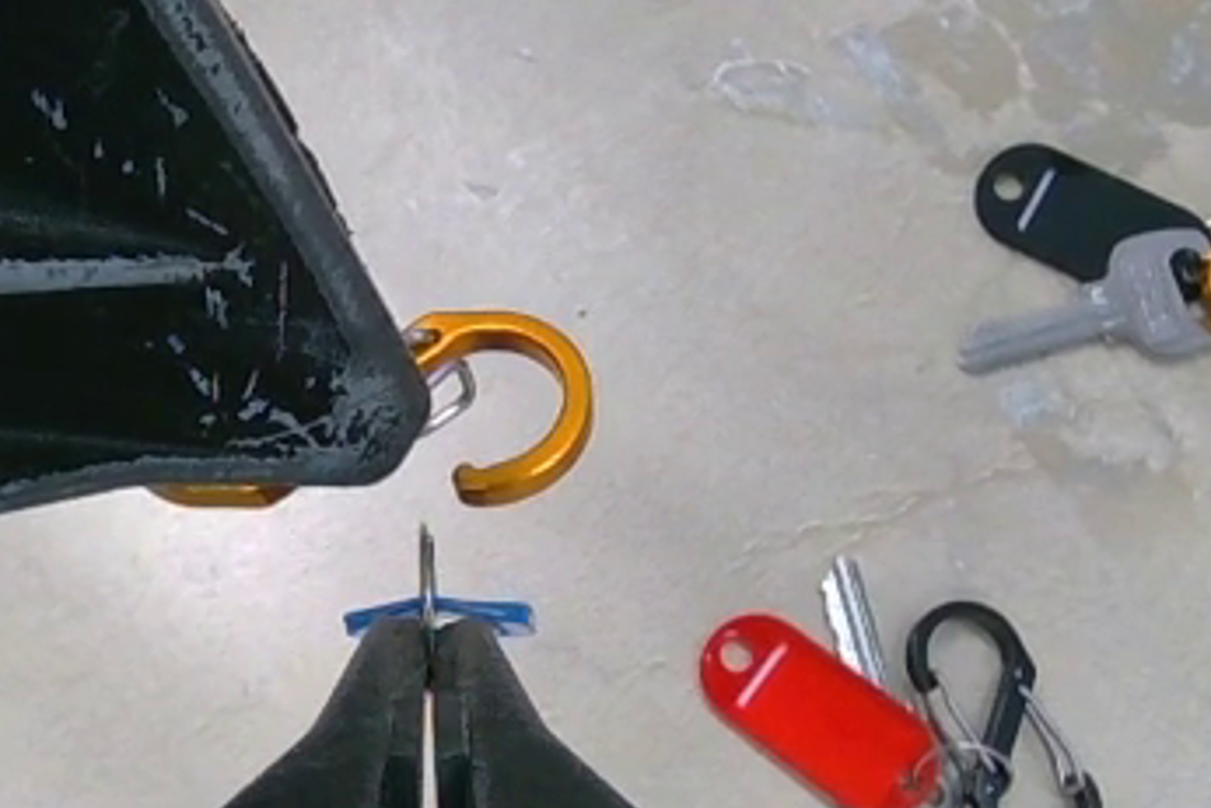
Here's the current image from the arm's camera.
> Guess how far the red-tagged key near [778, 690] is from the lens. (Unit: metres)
0.261 m
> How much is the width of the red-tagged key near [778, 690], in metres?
0.022 m
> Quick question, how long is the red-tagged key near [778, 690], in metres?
0.050 m
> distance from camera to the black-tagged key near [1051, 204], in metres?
0.276 m
